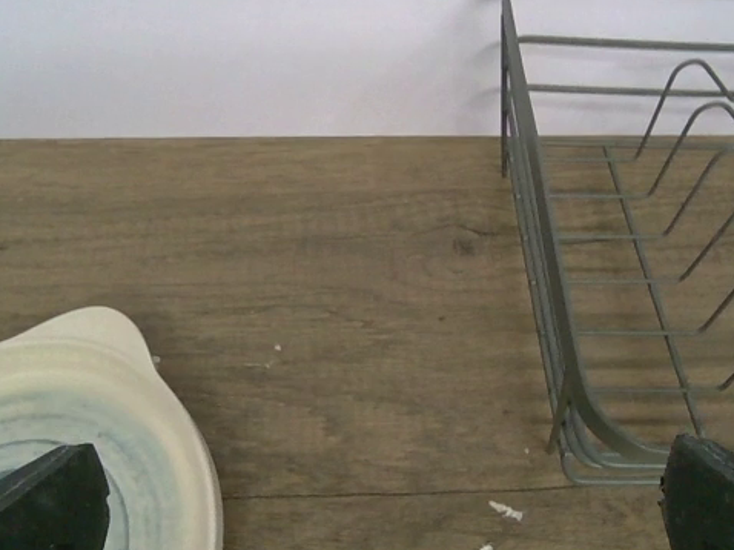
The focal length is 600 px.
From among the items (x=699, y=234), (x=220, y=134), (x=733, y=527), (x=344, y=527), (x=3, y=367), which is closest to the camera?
(x=733, y=527)

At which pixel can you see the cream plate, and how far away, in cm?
(52, 409), 27.9 cm

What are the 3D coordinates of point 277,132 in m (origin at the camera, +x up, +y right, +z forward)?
(0.093, -0.059, 0.394)

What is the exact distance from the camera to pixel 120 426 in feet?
0.894

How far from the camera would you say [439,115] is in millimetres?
380

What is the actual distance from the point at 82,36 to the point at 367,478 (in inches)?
11.11

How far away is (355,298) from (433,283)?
1.73 inches

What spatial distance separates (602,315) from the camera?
318mm

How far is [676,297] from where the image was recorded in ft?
1.062

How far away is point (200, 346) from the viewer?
1.020 ft

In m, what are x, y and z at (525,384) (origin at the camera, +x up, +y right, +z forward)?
(-0.054, 0.078, 0.296)

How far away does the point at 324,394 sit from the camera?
0.295m

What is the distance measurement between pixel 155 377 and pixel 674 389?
24.5cm

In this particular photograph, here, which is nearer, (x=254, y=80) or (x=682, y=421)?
(x=682, y=421)

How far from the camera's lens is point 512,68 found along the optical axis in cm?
27.8

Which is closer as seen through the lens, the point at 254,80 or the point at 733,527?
the point at 733,527

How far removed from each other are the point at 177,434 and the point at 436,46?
0.798 ft

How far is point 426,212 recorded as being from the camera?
0.359 metres
